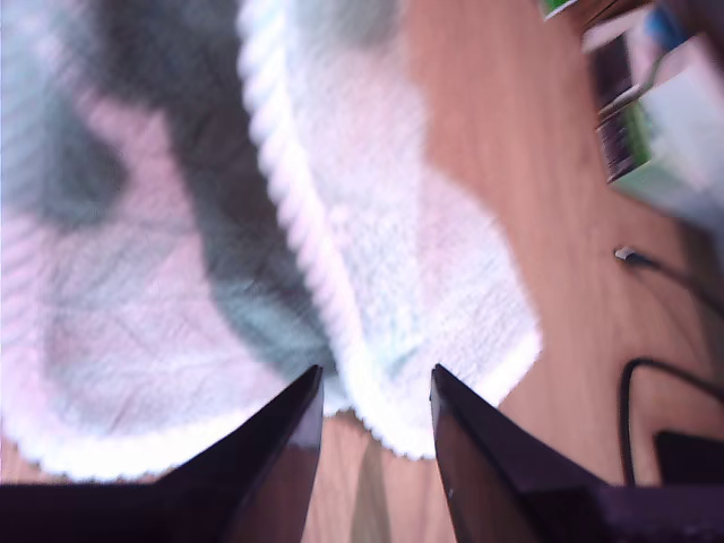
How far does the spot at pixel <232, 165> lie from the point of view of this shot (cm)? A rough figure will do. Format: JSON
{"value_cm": 18}
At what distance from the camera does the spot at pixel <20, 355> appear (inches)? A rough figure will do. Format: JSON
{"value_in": 5}
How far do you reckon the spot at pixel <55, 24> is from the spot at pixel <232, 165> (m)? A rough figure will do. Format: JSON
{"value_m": 0.07}
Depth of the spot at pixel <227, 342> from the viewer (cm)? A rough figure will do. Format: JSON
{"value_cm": 16}
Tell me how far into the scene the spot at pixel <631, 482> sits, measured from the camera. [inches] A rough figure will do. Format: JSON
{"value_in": 10}
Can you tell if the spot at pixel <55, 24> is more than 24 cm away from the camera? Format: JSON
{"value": false}
